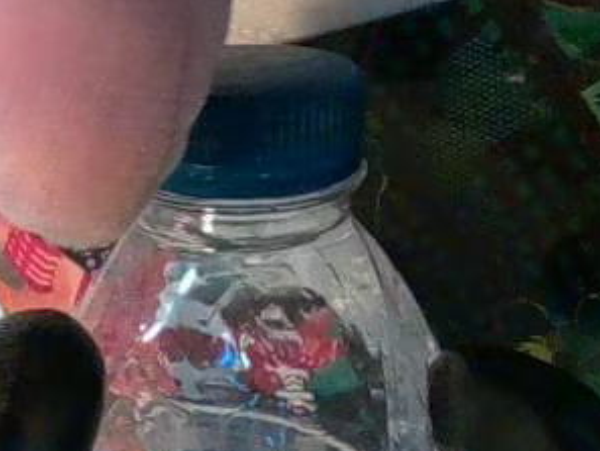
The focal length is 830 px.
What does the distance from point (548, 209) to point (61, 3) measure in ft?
0.240

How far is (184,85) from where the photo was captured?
0.068m

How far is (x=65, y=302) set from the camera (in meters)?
0.180

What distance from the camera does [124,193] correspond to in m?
0.069

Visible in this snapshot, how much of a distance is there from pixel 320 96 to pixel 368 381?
3.8cm

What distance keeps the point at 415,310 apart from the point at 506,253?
14 mm

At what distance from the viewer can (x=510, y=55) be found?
0.108m

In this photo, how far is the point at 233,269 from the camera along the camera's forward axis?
105mm

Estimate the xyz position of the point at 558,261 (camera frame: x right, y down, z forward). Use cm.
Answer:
(3.3, 0.5, 11.2)

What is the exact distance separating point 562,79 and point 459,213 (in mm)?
22

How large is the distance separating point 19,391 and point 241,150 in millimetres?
37

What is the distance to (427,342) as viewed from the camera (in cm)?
11.9

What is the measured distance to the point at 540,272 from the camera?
0.114 metres

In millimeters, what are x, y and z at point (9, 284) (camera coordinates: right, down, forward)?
(-71, 14, 194)

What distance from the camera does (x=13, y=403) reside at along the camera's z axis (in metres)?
0.078

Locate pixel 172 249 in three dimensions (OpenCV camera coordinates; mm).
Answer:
(-16, 3, 105)

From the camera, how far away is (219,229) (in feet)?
0.337

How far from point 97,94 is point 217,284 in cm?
4.8
